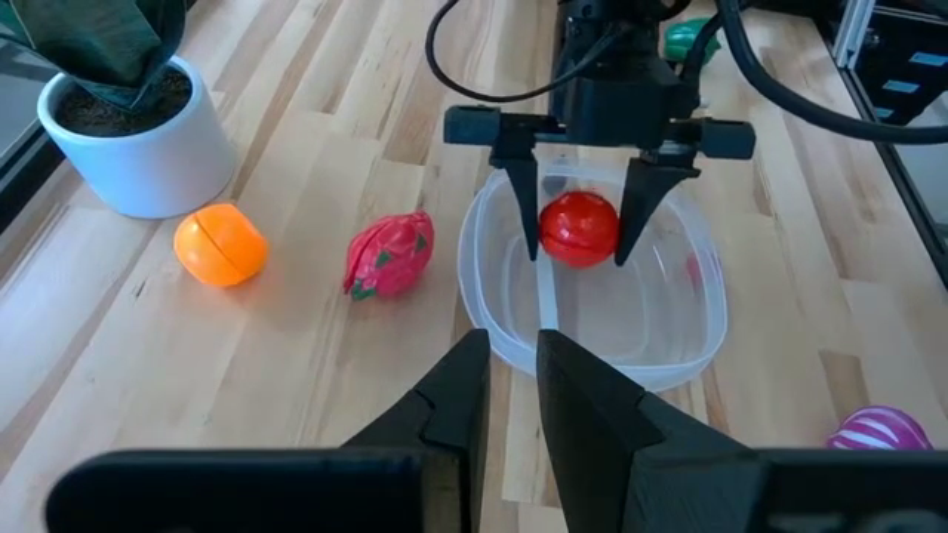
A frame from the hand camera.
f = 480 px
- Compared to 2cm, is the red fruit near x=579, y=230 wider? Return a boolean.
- true
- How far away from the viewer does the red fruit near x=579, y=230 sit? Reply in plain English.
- The distance from the camera to the red fruit near x=579, y=230 is 312mm.
